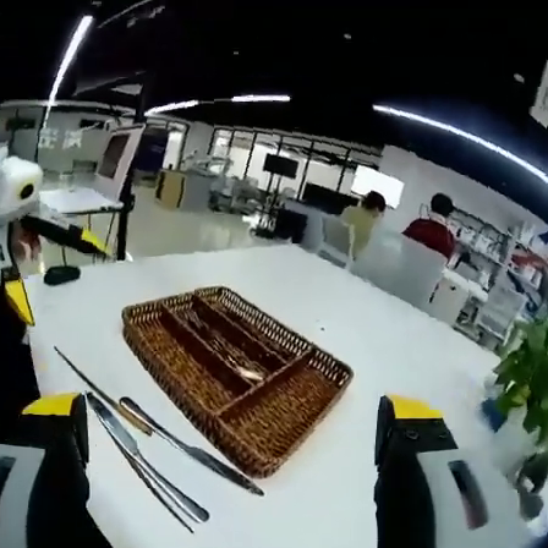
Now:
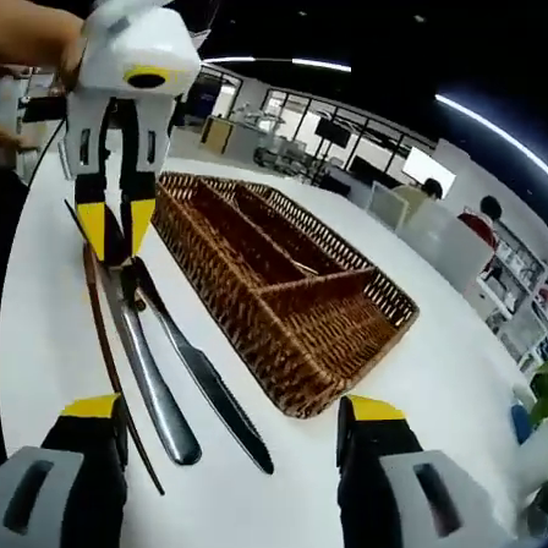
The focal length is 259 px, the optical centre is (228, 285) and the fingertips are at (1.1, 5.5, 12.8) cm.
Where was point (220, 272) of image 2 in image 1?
[192, 400]
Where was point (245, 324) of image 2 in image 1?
[214, 430]
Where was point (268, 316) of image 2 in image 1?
[226, 430]
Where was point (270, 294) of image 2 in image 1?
[226, 410]
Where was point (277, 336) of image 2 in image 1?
[233, 439]
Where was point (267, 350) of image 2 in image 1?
[230, 445]
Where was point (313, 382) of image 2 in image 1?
[259, 461]
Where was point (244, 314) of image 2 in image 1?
[212, 426]
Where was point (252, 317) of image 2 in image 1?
[217, 427]
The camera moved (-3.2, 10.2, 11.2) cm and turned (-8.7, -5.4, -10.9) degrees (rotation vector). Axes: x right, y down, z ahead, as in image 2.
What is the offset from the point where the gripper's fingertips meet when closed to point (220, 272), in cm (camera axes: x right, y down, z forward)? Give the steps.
Same point in image 1: (192, 400)
Lens distortion: too large to triangulate
Estimated depth ~ 21.3 cm
Right of the camera = (x - centre x) * depth / focal length = (220 - 228) * 21.3 / 259 = -0.7 cm
Down from the camera = (y - centre y) * depth / focal length = (272 - 285) * 21.3 / 259 = -1.1 cm
Offset = (right, down, depth) - fingertips = (-0.7, -1.1, 21.3) - (1.1, 5.5, 12.8) = (-1.8, -6.6, 8.5) cm
Between the fingers? no
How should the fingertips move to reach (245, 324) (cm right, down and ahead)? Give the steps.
Same point in image 1: (214, 430)
Lens distortion: too large to triangulate
Estimated depth ~ 19.6 cm
Right of the camera = (x - centre x) * depth / focal length = (245 - 228) * 19.6 / 259 = 1.3 cm
Down from the camera = (y - centre y) * depth / focal length = (324 - 285) * 19.6 / 259 = 3.0 cm
Offset = (right, down, depth) - fingertips = (1.3, 3.0, 19.6) - (1.1, 5.5, 12.8) = (0.2, -2.5, 6.8) cm
Between the fingers? no
